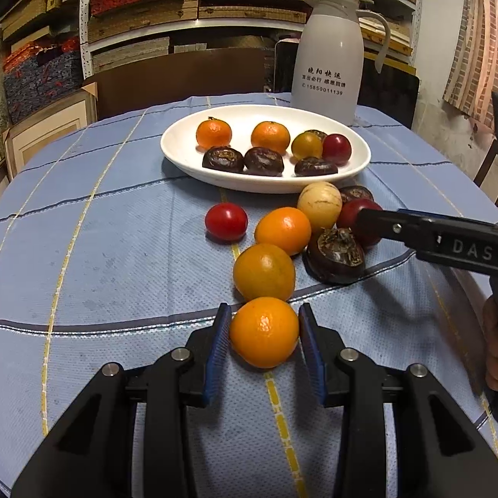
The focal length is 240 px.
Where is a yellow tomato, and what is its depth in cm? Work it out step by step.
Position in the image: (264, 272)
Edges: (233, 272), (295, 272)
Size in pixels = 295 - 233 = 62 px
Real size ≈ 3.6 cm
Depth = focal length × real size / size in pixels = 240 × 3.6 / 62 = 13.9 cm
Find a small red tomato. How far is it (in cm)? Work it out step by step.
Position in the image: (226, 221)
Edges: (204, 223), (248, 223)
Size in pixels = 248 - 204 = 44 px
Real size ≈ 3.2 cm
Depth = focal length × real size / size in pixels = 240 × 3.2 / 44 = 17.5 cm
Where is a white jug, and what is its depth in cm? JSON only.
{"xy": [325, 61], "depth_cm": 31.0}
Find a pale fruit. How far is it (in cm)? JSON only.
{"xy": [319, 205], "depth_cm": 16.7}
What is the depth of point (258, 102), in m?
0.469
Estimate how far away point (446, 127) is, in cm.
102.3
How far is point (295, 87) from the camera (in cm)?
38.4
